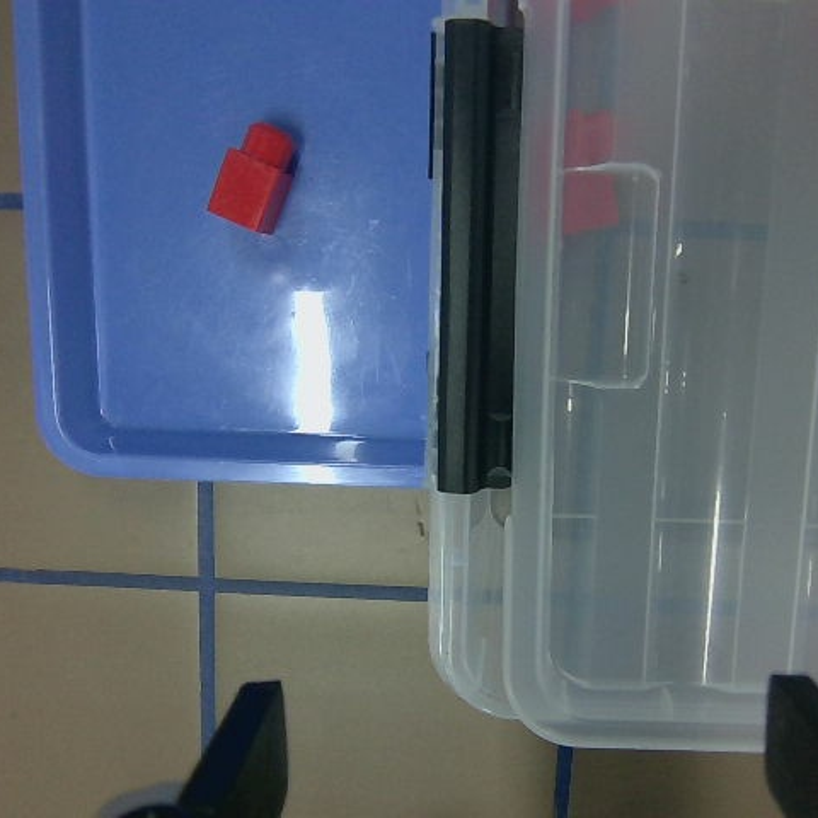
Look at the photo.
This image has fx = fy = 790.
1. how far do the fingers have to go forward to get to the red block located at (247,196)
29.3 cm.
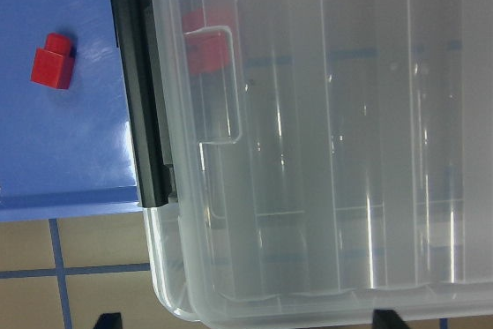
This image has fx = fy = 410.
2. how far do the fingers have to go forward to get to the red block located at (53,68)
29.7 cm.
